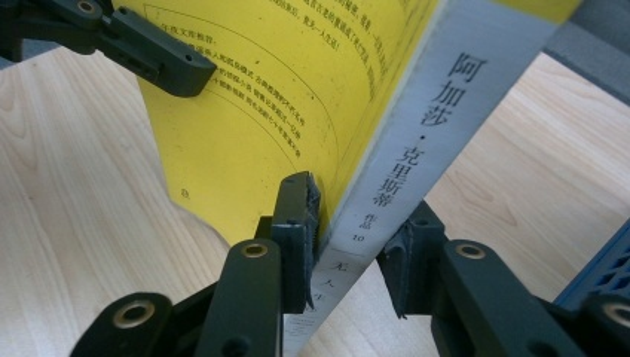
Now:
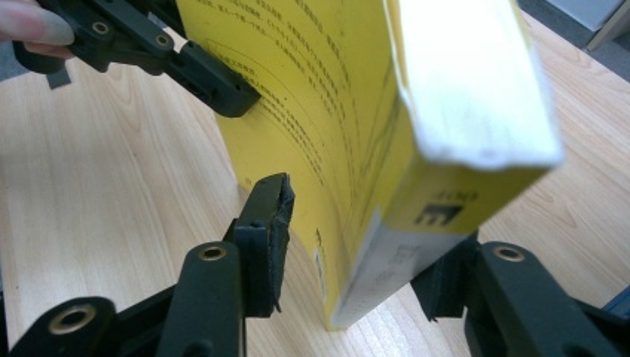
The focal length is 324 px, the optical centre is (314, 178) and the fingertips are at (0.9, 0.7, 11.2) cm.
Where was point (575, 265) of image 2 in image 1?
[518, 266]
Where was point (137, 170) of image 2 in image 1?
[34, 216]
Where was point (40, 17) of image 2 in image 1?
out of view
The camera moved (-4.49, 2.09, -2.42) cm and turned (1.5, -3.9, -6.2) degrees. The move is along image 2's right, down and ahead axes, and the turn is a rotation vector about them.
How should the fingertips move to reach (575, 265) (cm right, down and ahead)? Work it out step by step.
Same point in image 1: (518, 266)
Lens distortion: small
Without the rotation = (518, 266) rotated by (-1.5, 3.9, 6.2) degrees = (540, 304)
Shift in y = 304 - 265 = 39 px
Pixels from centre = 304 - 178 = 126 px
Depth = (focal length * move down - pixels from centre * move ahead) / shift = (324 * 2.09 - 126 * (-2.42)) / 39 = (677.16 - (-304.92)) / 39 = 982.08 / 39 = 25.2 cm
Right of the camera ≈ 20.6 cm
Down from the camera ≈ 6.9 cm
From the fingertips = (right, down, depth) - fingertips = (20.6, 6.9, 25.2) - (0.9, 0.7, 11.2) = (19.7, 6.2, 14.0) cm
Would the fingertips close on that exact spot? no
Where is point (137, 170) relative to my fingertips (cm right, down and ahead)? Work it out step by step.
Same point in image 1: (34, 216)
Lens distortion: small
Without the rotation = (34, 216) rotated by (-1.5, 3.9, 6.2) degrees = (67, 195)
Shift in x = 67 - 137 = -70 px
Pixels from centre = 67 - 314 = -247 px
Depth = (focal length * move right - pixels from centre * move ahead) / shift = (324 * (-4.49) - (-247) * (-2.42)) / (-70) = (-1454.76 - 597.74) / (-70) = -2052.5 / (-70) = 29.3 cm
Right of the camera = (x - centre x) * depth / focal length = (137 - 314) * 29.3 / 324 = -16.0 cm
Down from the camera = (y - centre y) * depth / focal length = (170 - 178) * 29.3 / 324 = -0.7 cm
From the fingertips = (right, down, depth) - fingertips = (-16.0, -0.7, 29.3) - (0.9, 0.7, 11.2) = (-16.9, -1.4, 18.1) cm
Would the fingertips close on that exact spot? no
